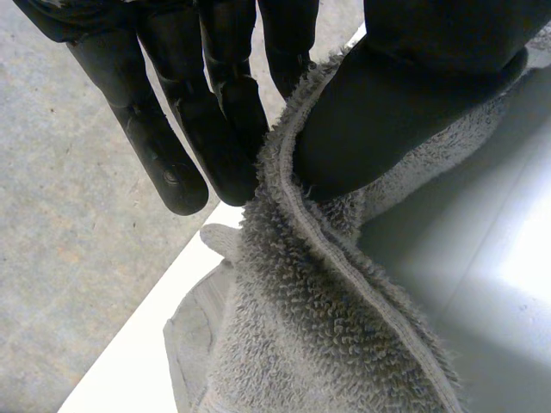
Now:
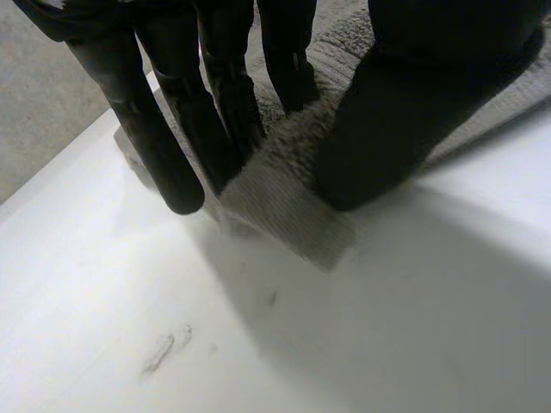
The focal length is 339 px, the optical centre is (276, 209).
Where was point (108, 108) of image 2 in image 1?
[160, 279]
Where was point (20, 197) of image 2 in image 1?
[86, 387]
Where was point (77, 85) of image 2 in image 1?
[130, 266]
